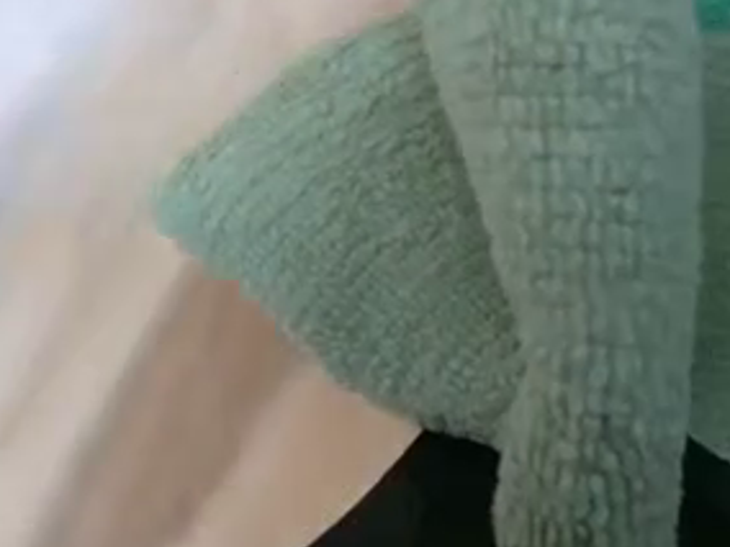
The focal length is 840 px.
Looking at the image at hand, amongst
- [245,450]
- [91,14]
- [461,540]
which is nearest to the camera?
[461,540]

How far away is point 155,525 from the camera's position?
0.702ft

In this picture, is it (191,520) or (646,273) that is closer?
(646,273)

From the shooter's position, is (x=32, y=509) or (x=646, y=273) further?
(x=32, y=509)

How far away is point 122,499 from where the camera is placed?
0.21 meters

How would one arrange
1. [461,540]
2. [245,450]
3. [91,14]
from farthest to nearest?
[245,450]
[91,14]
[461,540]

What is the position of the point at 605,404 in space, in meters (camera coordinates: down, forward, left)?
(0.011, 0.071, -0.021)

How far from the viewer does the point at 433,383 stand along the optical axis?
0.09m

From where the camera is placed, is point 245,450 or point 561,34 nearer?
point 561,34

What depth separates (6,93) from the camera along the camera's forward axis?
0.632 feet

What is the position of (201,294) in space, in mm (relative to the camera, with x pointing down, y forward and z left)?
(5, 207, 39)

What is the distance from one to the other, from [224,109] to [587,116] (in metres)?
0.14

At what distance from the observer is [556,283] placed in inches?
2.93

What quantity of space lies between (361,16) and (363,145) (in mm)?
116

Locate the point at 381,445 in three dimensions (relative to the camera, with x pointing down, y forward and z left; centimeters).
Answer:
(4.5, 22.2, -0.5)

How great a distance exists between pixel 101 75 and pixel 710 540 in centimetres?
17.3

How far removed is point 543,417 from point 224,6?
0.505 feet

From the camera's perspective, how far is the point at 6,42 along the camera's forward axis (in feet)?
0.63

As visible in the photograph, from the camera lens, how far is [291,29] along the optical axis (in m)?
0.20

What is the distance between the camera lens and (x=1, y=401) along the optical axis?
20.3 centimetres

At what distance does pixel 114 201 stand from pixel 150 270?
0.71 inches

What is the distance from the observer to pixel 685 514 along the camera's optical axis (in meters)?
0.07

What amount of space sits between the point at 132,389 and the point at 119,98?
0.07 m
